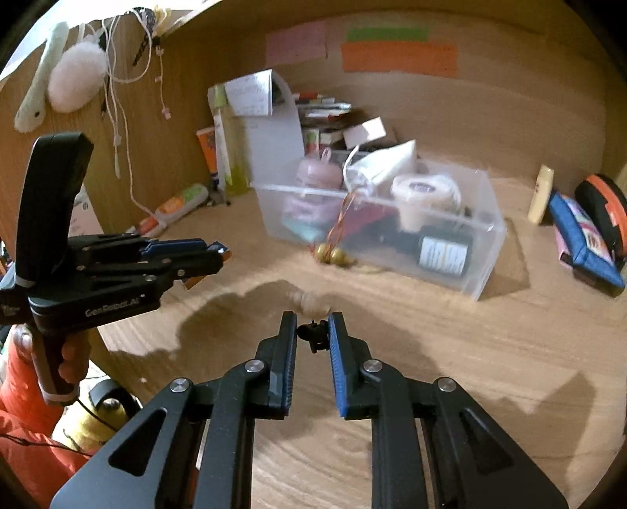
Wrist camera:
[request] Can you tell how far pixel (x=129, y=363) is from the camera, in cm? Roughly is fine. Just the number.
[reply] 16
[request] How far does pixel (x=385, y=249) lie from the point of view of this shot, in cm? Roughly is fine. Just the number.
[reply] 22
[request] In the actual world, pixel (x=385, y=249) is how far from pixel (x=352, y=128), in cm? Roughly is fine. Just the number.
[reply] 25
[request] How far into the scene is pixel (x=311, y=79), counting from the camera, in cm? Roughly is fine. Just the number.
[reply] 39
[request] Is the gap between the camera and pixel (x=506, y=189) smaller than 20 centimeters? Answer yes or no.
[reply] no
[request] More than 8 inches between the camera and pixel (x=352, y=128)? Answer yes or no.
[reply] yes
